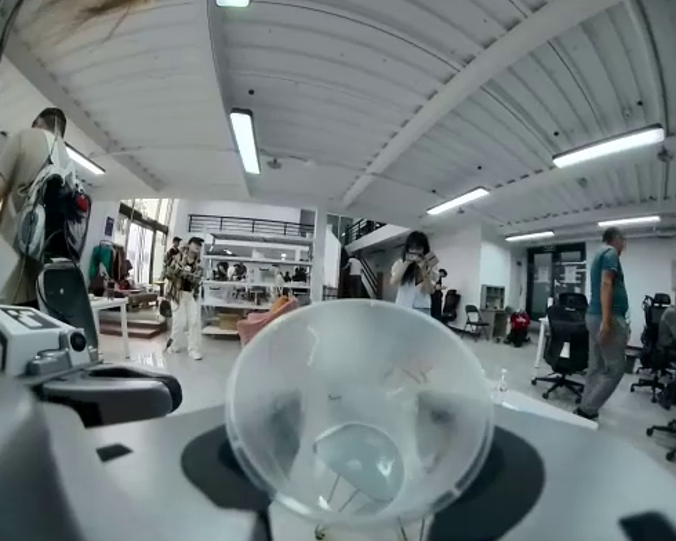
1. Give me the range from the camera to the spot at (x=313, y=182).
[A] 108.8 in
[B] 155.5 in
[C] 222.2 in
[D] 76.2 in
[B] 155.5 in
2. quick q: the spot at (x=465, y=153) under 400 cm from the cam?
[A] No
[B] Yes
[B] Yes
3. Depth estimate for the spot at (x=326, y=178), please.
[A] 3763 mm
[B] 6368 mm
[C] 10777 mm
[A] 3763 mm
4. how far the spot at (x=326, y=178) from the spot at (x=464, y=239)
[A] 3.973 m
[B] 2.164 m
[A] 3.973 m
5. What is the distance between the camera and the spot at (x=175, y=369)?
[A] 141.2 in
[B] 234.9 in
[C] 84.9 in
[C] 84.9 in
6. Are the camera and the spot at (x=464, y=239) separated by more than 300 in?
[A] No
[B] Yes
[A] No
